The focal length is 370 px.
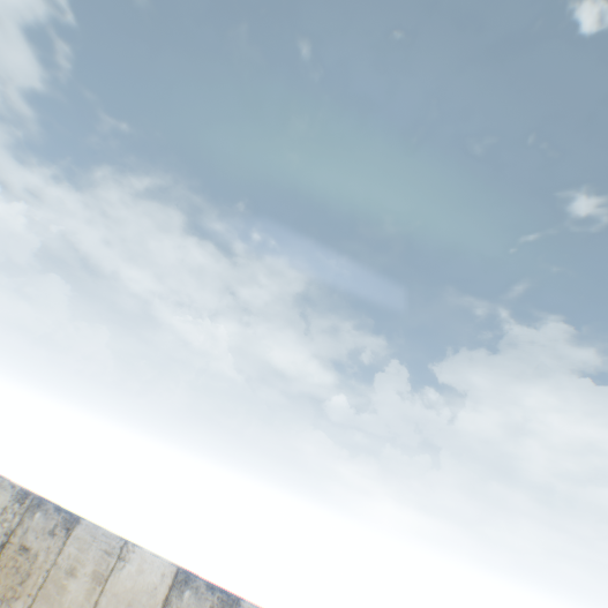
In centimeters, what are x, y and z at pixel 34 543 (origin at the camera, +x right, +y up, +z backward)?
(-544, -487, -711)

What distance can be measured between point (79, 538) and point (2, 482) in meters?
2.43

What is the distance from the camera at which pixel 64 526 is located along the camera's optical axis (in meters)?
7.20

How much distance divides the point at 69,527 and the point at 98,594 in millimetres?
1438

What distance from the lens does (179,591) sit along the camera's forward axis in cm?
635

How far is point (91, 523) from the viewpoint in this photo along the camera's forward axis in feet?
23.6

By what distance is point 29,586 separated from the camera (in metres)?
6.72

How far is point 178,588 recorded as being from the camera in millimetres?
6368

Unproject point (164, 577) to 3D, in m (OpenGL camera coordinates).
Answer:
(-2.57, -5.06, -6.49)

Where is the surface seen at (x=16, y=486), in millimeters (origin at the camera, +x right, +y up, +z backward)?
(-6286, -4033, -7782)

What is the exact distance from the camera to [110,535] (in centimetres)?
699

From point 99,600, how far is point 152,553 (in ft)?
3.67

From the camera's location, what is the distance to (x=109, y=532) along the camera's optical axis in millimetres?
7030

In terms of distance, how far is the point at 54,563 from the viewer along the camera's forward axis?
6868 millimetres

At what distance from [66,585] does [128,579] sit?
4.09 ft

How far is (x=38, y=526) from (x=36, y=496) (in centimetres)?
62

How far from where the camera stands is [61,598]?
654 cm
